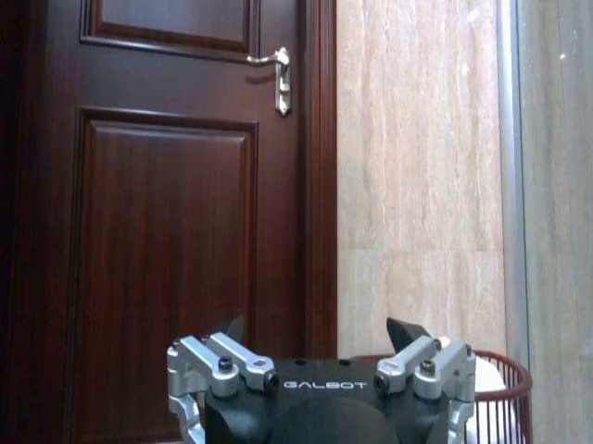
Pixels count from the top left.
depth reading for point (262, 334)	79.0 cm
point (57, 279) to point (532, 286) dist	116.9 cm
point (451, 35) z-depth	83.5 cm
